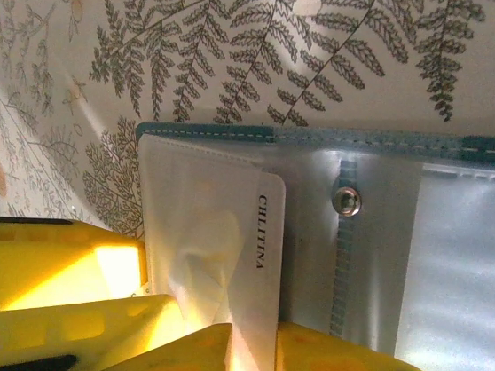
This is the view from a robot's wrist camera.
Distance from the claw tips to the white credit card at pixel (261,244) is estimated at 3 centimetres.
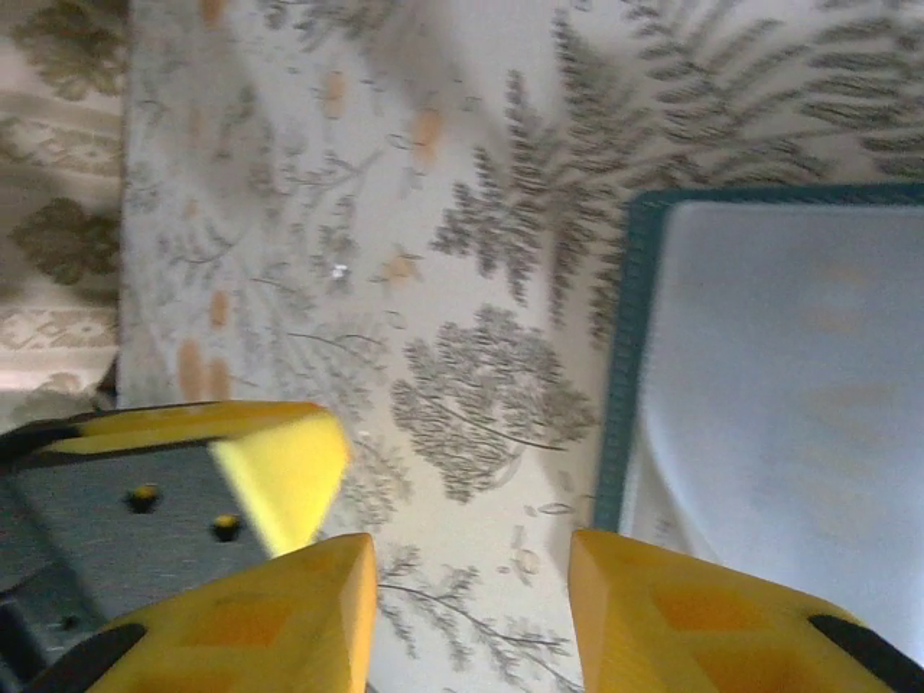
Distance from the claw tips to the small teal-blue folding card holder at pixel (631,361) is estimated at 6 centimetres.
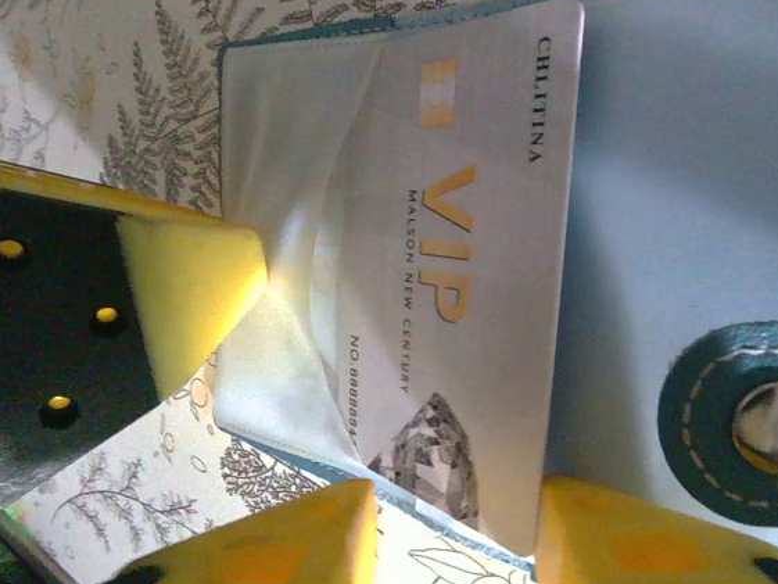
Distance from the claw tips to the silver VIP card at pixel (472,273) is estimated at 4 centimetres.
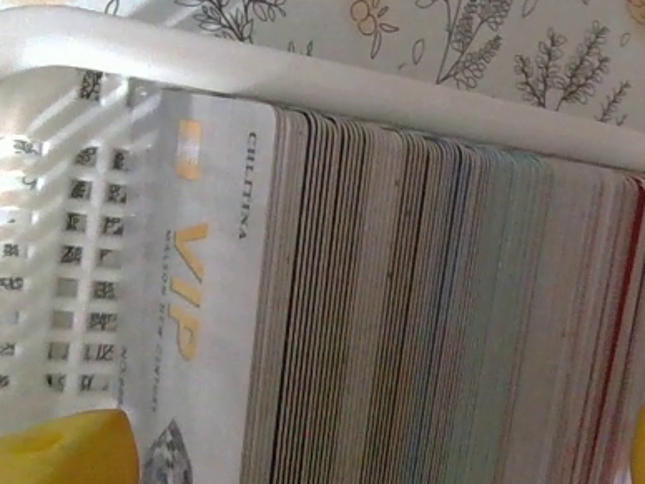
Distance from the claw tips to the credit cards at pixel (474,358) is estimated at 3 centimetres.
